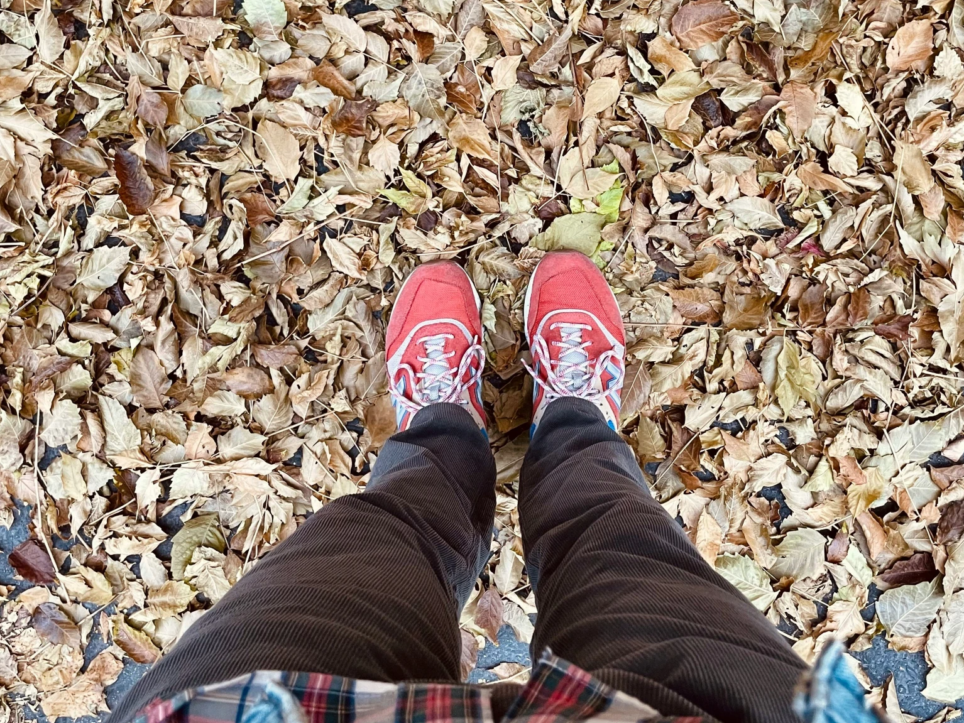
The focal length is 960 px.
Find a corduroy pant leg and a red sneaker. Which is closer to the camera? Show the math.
Corduroy pant leg: pixel (356, 575), depth ≈ 66.4 cm
Red sneaker: pixel (574, 335), depth ≈ 93.5 cm
Compare the depths: 66.4 < 93.5
Answer: corduroy pant leg
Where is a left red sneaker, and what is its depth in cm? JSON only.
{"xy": [435, 343], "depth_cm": 93.8}
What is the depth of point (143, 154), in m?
0.948
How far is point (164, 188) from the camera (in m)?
0.950
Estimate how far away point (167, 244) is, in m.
0.951
